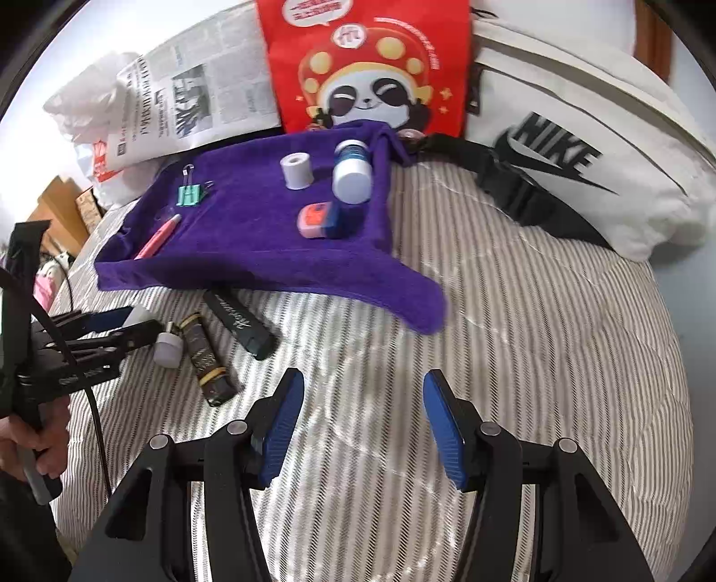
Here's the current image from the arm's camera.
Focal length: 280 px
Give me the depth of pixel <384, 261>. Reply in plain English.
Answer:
Estimated at 16.1 centimetres.
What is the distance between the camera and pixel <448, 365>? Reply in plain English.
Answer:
16.1 centimetres or so.
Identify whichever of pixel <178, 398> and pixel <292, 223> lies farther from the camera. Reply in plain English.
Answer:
The farther one is pixel <292, 223>.
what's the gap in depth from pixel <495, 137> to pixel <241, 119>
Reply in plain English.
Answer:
by 4.0 centimetres
